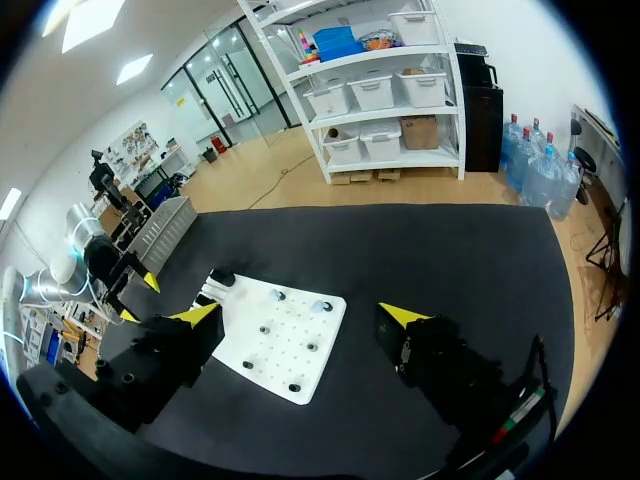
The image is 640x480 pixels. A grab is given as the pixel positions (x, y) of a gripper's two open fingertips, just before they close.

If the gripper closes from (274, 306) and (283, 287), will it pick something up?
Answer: Yes

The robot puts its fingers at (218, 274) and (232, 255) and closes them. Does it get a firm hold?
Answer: No

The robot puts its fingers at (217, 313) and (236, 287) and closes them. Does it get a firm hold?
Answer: No

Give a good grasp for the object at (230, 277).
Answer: [[213, 282], [239, 280]]

